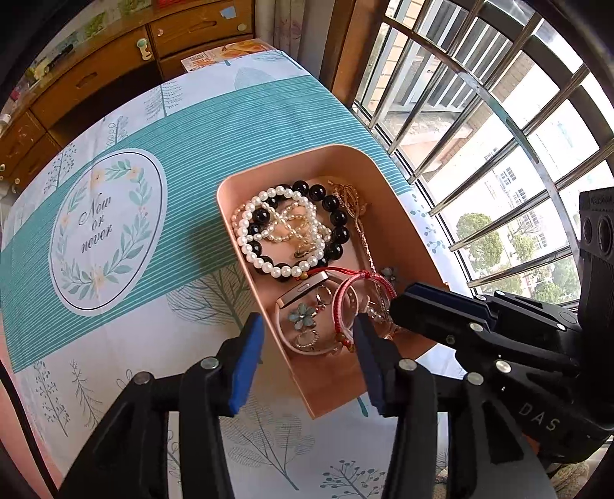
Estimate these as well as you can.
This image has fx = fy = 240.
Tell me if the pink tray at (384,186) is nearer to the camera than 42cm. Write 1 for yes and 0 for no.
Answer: 1
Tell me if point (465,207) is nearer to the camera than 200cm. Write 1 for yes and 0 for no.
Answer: 1
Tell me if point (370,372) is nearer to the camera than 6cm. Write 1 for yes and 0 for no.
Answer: 0
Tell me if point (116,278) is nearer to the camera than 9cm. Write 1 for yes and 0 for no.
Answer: 0
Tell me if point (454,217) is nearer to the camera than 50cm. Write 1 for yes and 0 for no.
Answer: 0
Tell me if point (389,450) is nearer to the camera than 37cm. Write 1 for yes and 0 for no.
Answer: 1
